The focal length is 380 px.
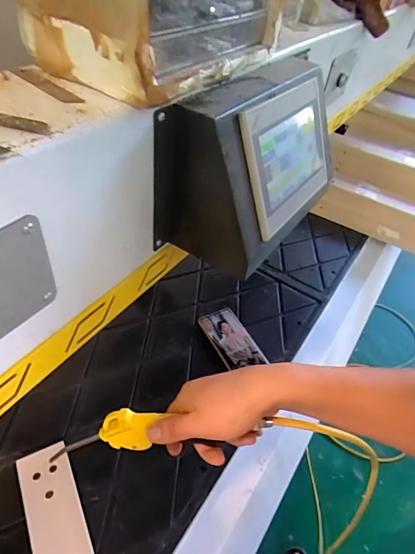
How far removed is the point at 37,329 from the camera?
367 mm

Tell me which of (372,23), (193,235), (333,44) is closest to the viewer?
(193,235)

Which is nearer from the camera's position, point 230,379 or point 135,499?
point 230,379

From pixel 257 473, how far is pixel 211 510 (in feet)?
0.31

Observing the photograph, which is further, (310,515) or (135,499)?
(310,515)

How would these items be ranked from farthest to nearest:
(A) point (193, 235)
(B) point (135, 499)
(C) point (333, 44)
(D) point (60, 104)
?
1. (C) point (333, 44)
2. (B) point (135, 499)
3. (A) point (193, 235)
4. (D) point (60, 104)

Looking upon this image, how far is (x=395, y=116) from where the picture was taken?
1.43 m

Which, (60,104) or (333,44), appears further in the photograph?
(333,44)

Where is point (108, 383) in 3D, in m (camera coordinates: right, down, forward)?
(-0.173, 0.186, 0.668)

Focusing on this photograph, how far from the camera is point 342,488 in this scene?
1390mm

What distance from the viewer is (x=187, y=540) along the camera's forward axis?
0.54 meters

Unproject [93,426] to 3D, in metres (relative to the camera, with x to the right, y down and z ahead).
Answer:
(-0.180, 0.236, 0.602)

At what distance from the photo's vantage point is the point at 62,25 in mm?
332

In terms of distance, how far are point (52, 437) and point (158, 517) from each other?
0.651 ft

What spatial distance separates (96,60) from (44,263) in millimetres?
182

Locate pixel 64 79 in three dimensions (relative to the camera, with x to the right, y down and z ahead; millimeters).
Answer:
(-137, -189, 367)

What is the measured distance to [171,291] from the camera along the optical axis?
2.743 feet

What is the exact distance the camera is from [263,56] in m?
0.48

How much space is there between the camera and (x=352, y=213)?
3.551ft

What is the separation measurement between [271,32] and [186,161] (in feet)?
0.75

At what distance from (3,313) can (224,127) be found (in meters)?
0.27

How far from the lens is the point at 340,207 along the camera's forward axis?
108.3cm

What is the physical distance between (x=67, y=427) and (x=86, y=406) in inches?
1.72
